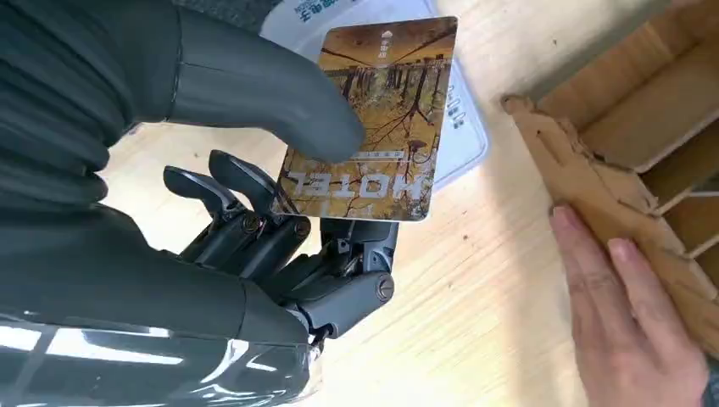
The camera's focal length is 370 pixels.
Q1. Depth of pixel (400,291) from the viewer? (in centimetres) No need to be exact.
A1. 28

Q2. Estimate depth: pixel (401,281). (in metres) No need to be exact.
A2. 0.28

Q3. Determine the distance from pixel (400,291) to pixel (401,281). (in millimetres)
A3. 9

